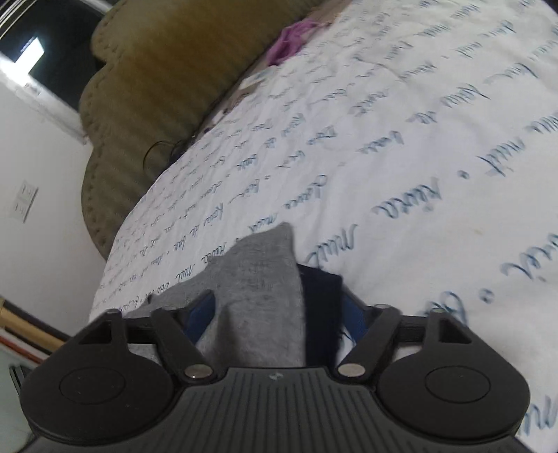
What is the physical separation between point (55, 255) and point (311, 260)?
1187 millimetres

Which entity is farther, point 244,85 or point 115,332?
point 244,85

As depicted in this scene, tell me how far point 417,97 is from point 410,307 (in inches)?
6.79

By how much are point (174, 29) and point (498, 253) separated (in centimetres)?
133.8

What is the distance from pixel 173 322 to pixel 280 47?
87.5 cm

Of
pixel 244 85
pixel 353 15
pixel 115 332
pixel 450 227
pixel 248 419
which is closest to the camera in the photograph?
pixel 248 419

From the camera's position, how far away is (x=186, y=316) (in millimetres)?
96

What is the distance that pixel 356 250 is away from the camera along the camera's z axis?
0.154 m

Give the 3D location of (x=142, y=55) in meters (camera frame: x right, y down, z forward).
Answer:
(-0.583, -0.770, 0.811)

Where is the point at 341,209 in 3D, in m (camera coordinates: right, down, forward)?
(0.046, -0.017, 0.179)

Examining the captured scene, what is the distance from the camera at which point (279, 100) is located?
381 mm

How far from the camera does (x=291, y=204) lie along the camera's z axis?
23.1 cm

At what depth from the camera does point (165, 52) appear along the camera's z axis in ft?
2.828

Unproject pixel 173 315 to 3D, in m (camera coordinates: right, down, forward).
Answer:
(-0.040, 0.031, 0.091)

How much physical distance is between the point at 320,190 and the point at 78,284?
1187 millimetres

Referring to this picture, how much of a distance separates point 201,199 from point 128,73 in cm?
90.4

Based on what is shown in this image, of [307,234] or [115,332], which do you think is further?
[307,234]

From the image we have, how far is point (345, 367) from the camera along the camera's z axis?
59mm

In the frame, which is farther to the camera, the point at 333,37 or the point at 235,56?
the point at 235,56

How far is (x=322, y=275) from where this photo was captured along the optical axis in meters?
0.145

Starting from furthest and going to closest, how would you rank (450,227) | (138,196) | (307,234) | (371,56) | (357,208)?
(138,196), (371,56), (307,234), (357,208), (450,227)

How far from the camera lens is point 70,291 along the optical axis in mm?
879

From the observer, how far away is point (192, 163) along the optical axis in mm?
541
